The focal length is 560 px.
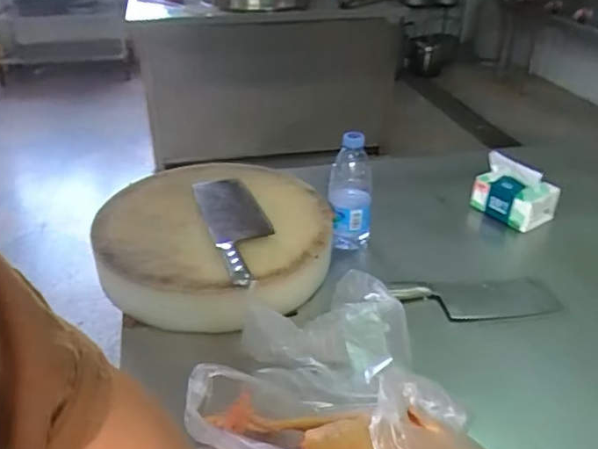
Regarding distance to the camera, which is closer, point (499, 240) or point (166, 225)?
point (166, 225)

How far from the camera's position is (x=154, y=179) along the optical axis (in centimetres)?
104.0

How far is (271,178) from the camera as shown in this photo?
101.5 cm

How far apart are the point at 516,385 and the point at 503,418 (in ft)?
0.18

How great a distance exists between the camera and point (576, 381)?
2.619 feet

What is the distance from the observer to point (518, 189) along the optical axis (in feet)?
3.28

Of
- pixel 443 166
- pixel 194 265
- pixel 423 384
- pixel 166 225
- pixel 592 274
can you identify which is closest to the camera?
pixel 423 384

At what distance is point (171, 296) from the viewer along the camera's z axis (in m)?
0.76

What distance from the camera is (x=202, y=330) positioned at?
78.7 centimetres

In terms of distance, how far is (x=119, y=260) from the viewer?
0.77 m

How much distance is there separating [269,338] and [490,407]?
1.226 ft

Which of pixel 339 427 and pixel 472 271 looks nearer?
pixel 339 427

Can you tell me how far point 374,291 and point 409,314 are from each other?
105mm

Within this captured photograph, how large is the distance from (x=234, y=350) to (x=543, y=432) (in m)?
0.46

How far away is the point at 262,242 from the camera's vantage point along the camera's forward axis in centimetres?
83.9

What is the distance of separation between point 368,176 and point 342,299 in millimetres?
259

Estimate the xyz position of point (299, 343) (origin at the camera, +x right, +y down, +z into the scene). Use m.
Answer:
(0.000, 0.156, 0.738)

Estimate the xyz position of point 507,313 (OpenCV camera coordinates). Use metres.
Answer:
(0.305, 0.130, 0.827)

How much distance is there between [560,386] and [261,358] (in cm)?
43.6

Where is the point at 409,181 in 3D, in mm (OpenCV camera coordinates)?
(226, -88, 1154)

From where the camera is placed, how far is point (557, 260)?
1.02 m

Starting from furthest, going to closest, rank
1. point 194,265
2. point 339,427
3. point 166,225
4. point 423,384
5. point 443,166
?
point 443,166 > point 166,225 > point 194,265 > point 339,427 > point 423,384
